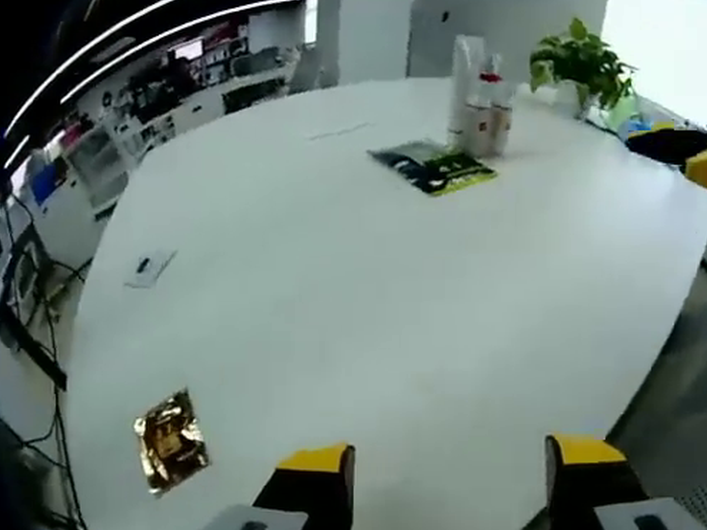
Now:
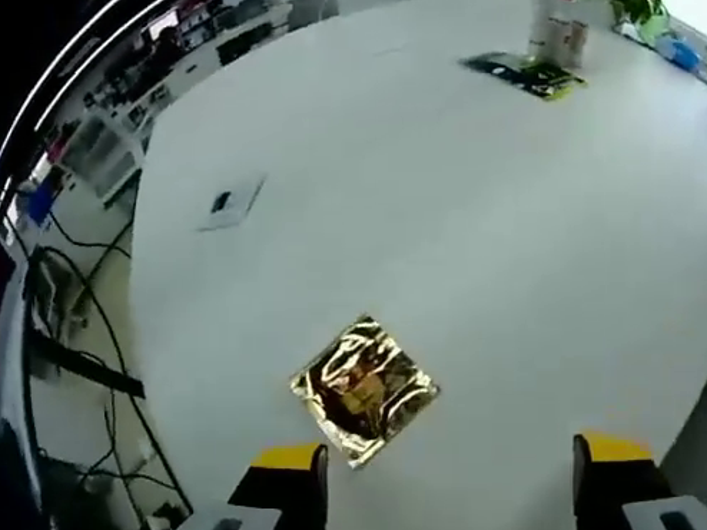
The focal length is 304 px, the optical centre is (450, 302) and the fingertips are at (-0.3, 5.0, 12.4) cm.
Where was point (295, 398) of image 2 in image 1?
[136, 435]
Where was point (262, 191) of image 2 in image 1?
[170, 265]
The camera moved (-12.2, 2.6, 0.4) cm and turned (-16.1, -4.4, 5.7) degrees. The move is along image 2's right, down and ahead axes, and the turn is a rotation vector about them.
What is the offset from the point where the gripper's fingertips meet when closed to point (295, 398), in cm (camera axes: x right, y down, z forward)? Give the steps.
In image 1: (136, 435)
Lens distortion: too large to triangulate
Depth ≈ 15.0 cm
Right of the camera ≈ -8.8 cm
Down from the camera ≈ 5.5 cm
Offset = (right, down, depth) − fingertips = (-8.8, 5.5, 15.0) − (-0.3, 5.0, 12.4) = (-8.5, 0.5, 2.6) cm
Between the fingers? no
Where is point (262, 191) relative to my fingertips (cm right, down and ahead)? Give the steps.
In image 1: (170, 265)
Lens distortion: too large to triangulate
Depth ≈ 22.0 cm
Right of the camera ≈ -16.7 cm
Down from the camera ≈ -9.9 cm
Offset = (right, down, depth) − fingertips = (-16.7, -9.9, 22.0) − (-0.3, 5.0, 12.4) = (-16.4, -14.9, 9.6) cm
Between the fingers? no
